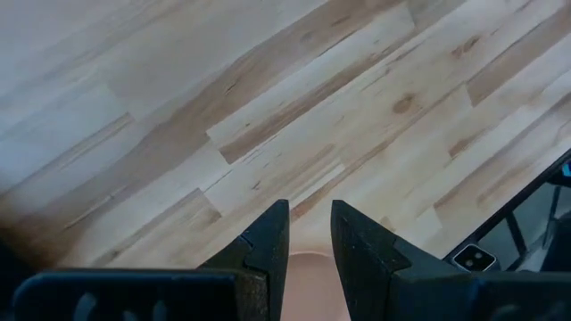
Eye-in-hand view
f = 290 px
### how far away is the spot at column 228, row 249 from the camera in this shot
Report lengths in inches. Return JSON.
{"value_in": 2.6}

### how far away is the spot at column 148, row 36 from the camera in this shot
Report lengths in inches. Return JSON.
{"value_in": 10.5}

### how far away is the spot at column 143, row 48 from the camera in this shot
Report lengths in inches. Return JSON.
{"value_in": 10.5}

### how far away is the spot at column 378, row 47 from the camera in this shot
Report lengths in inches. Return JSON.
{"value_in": 13.5}

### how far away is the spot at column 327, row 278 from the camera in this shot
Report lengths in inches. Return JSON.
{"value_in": 15.2}

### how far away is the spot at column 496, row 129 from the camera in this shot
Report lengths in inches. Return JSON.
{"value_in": 16.9}

